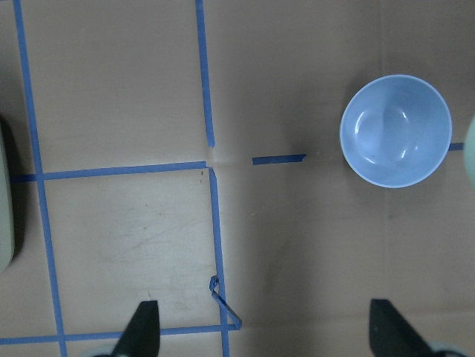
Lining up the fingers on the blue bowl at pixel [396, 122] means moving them eight inches right and four inches up.
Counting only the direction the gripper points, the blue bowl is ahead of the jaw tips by twelve inches.
